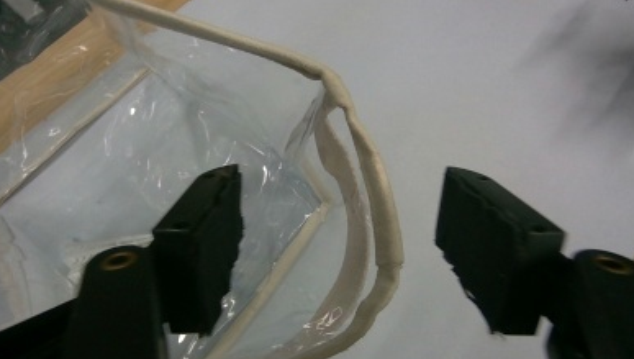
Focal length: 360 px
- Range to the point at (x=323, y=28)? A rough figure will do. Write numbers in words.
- Three hundred eighty-five millimetres.
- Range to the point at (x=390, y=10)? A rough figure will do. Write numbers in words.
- Three hundred ninety-seven millimetres.
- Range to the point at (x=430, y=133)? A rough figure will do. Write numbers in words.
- Three hundred forty-three millimetres.
